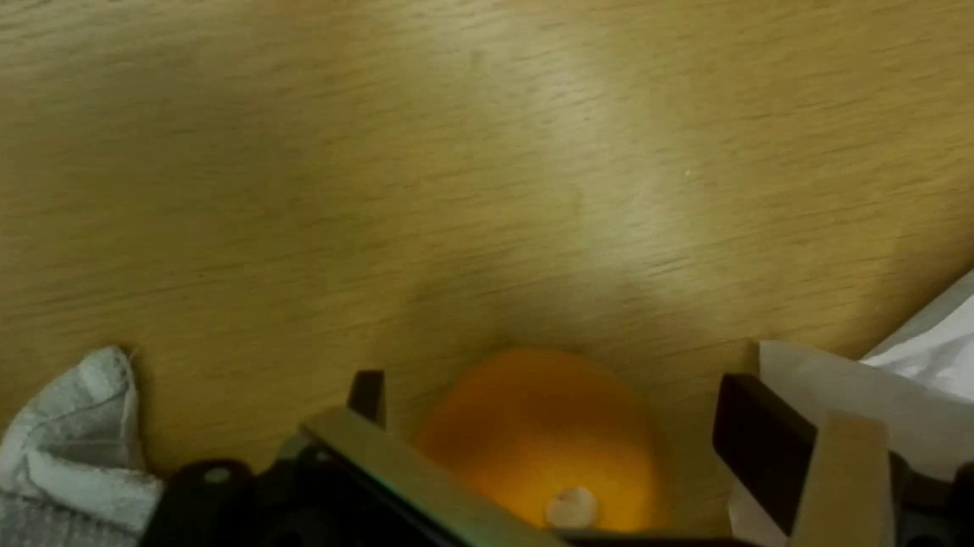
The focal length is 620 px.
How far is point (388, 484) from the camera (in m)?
0.096
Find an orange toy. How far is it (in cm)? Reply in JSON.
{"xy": [540, 431], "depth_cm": 15.8}
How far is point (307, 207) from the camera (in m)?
0.193
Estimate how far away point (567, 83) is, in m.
0.191
